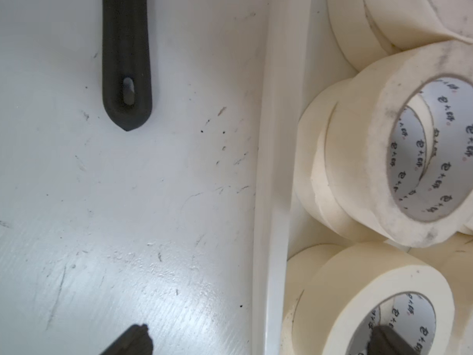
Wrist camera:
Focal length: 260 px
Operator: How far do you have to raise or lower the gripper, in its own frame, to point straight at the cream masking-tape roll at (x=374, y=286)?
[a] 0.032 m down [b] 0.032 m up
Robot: [a] 0.032 m down
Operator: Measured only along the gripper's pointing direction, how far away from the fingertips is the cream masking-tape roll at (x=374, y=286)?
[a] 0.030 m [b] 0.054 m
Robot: [b] 0.054 m
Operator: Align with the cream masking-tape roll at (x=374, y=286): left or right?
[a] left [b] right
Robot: [b] right
